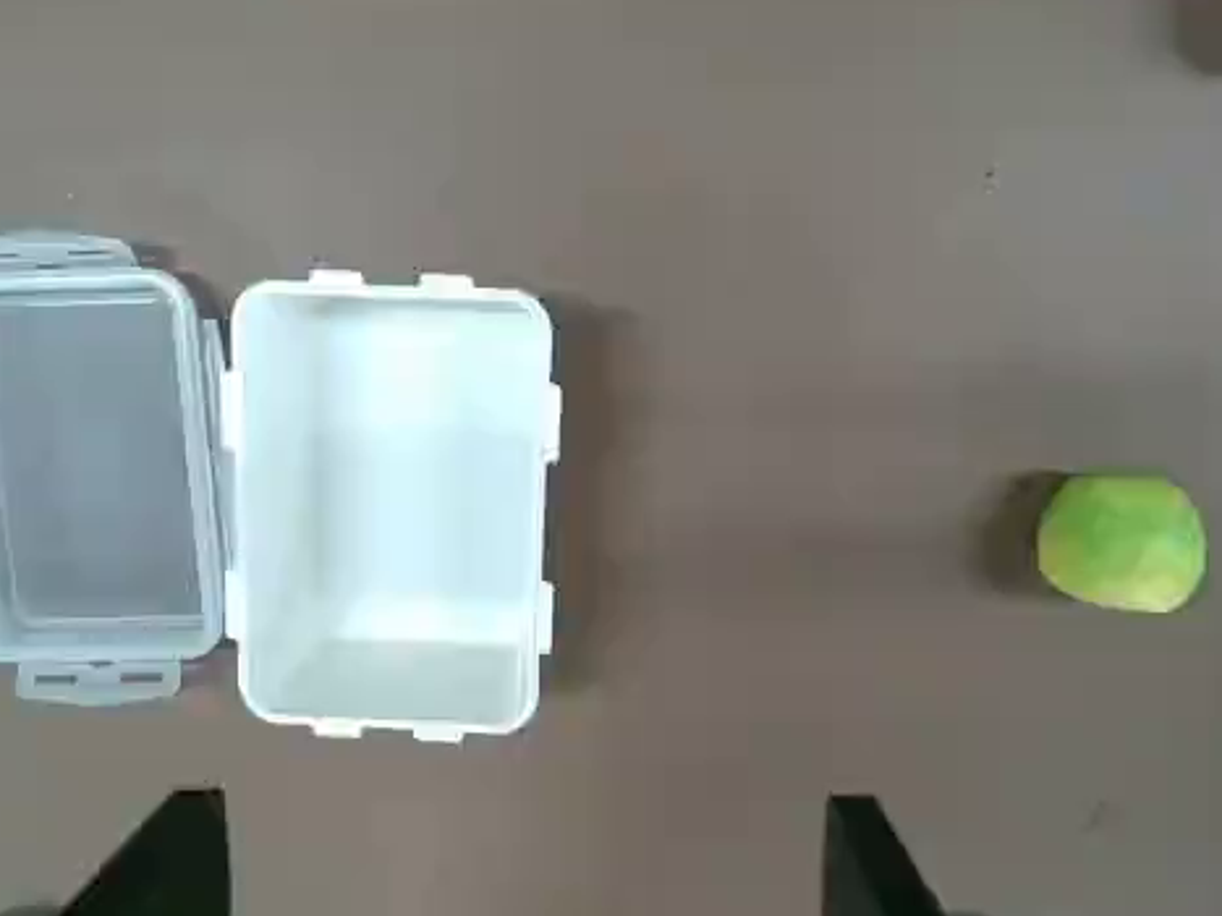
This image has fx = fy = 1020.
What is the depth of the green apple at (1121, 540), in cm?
54.5
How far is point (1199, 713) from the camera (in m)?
0.607
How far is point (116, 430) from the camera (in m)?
0.587
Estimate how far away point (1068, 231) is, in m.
0.559
